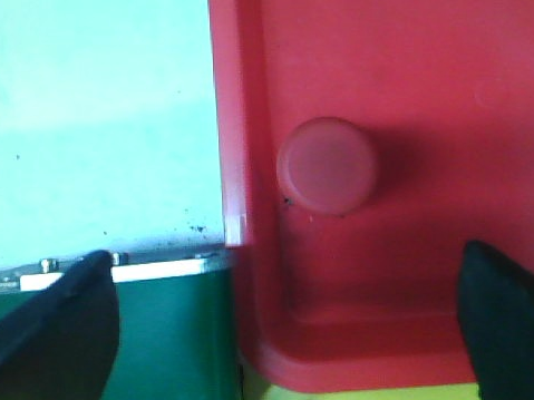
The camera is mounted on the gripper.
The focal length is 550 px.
the red tray at (x=468, y=29) in-plane TCP correction = right 9 centimetres / up 2 centimetres
remaining stroke from the jaw tips to the red tray at (x=468, y=29) = 19 centimetres
